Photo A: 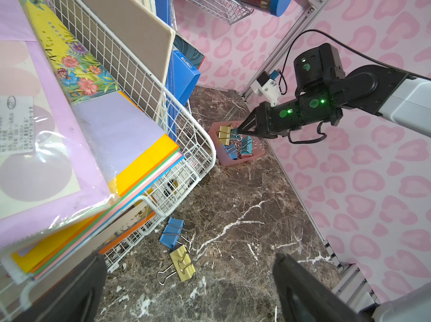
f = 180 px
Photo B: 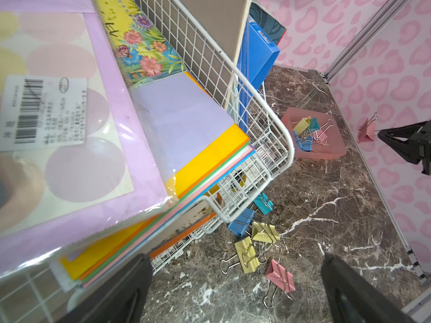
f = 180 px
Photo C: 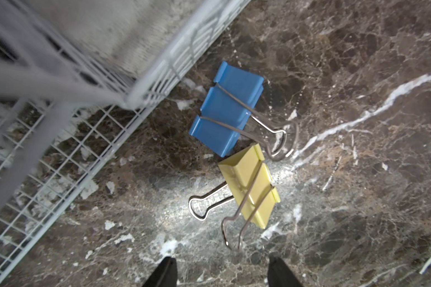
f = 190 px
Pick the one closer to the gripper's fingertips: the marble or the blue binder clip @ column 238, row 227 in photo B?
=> the blue binder clip
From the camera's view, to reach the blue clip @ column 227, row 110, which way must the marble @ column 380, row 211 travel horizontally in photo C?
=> left
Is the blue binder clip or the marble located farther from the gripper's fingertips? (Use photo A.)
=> the marble
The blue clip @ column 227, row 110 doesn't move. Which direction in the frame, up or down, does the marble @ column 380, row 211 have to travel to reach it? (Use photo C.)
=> up
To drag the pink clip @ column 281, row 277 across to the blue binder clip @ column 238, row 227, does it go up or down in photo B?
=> up
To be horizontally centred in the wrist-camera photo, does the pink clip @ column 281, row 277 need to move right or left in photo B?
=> left
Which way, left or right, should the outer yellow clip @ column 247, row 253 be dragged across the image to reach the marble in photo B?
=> right
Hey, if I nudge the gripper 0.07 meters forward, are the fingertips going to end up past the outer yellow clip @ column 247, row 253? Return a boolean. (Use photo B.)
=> false
